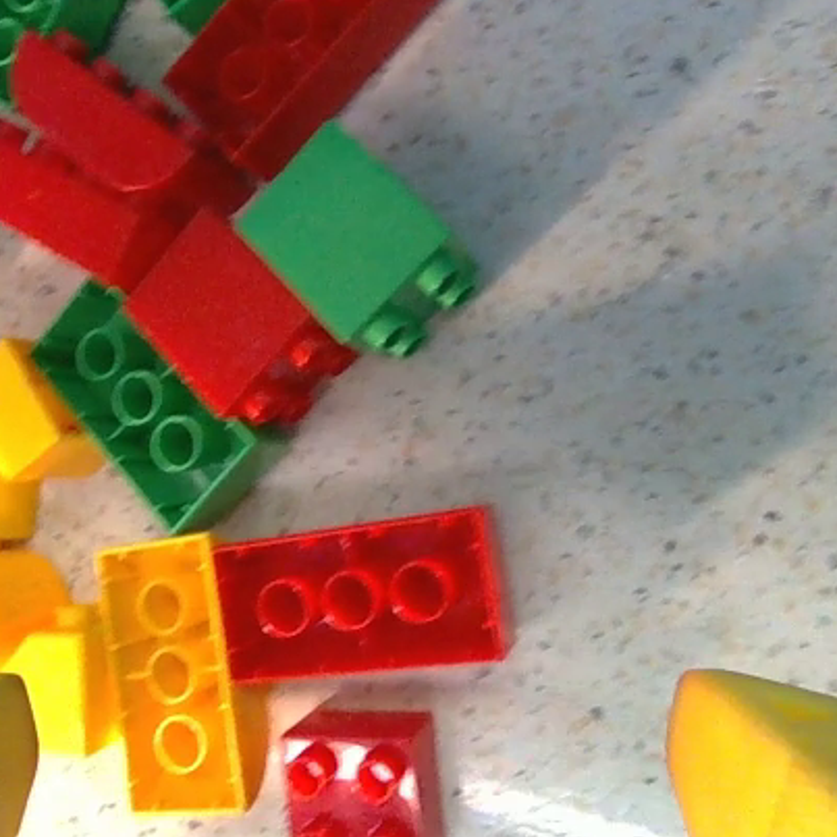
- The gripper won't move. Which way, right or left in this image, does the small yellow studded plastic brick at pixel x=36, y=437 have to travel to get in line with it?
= right
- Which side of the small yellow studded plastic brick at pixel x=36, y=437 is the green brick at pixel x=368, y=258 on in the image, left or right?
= right
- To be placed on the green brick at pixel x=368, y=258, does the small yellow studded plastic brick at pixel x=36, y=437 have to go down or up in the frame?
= up
